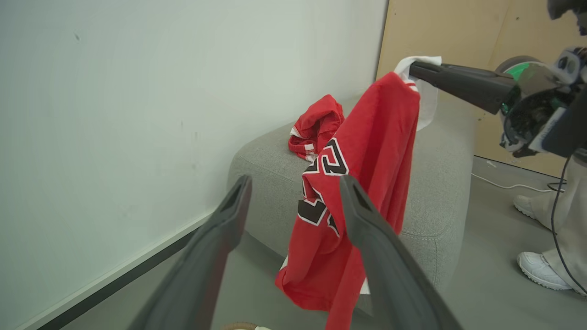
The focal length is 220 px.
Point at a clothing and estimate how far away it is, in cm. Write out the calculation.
Pixel: (317, 125)
Edges: (295, 153), (335, 101)
Apparent span = sqrt((335 - 295)^2 + (153 - 101)^2) = 66 px
Actual span: about 14.5 cm
Depth = focal length * actual span / apparent span = 220 * 14.5 / 66 = 48.3 cm
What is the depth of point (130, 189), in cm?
52.7
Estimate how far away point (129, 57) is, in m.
0.440
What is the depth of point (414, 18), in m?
1.197
